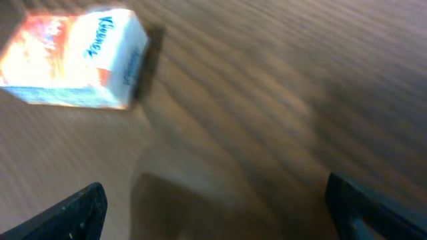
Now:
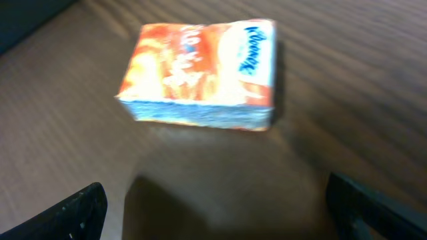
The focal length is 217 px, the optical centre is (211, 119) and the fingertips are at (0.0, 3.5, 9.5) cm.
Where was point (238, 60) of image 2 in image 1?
[85, 47]
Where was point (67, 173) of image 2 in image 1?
out of view
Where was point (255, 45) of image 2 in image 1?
[104, 32]
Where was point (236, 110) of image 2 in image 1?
[85, 91]
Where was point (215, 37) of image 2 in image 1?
[72, 27]
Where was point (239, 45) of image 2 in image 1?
[91, 34]
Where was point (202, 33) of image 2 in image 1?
[62, 24]
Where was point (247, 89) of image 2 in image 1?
[89, 72]
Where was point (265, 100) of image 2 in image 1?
[101, 82]
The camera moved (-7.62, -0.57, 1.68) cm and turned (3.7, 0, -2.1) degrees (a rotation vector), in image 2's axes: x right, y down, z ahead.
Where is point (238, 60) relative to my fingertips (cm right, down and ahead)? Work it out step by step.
In image 1: (85, 47)
Lens distortion: small
Corrected for the turn = (85, 47) rotated by (-3.7, 0, 2.1) degrees = (90, 58)
Disparity in x = 90 − 238 = -148 px
Pixels from centre = 90 − 211 = -121 px
Depth = (focal length × move right − pixels from centre × move ahead) / disparity = (217 × (-7.62) − (-121) × 1.68) / (-148) = (-1653.54 − (-203.28)) / (-148) = -1450.26 / (-148) = 9.8 cm
Right of the camera = (x − centre x) × depth / focal length = (238 − 211) × 9.8 / 217 = 1.2 cm
Down from the camera = (y − centre y) × depth / focal length = (60 − 119) × 9.8 / 217 = -2.7 cm
From the fingertips = (right, down, depth) − fingertips = (1.2, -2.7, 9.8) − (0.0, 3.5, 9.5) = (1.2, -6.2, 0.3) cm
Would closing now pinch that exact spot? no
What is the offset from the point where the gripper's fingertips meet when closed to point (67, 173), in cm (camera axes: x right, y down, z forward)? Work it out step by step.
In image 1: out of view, so can't triangulate
Depth ≈ 12.2 cm
Right of the camera = (x − centre x) × depth / focal length = (67 − 211) × 12.2 / 217 = -8.1 cm
Down from the camera = (y − centre y) × depth / focal length = (173 − 119) × 12.2 / 217 = 3.0 cm
From the fingertips = (right, down, depth) − fingertips = (-8.1, 3.0, 12.2) − (0.0, 3.5, 9.5) = (-8.1, -0.5, 2.7) cm
Would closing now pinch that exact spot? no
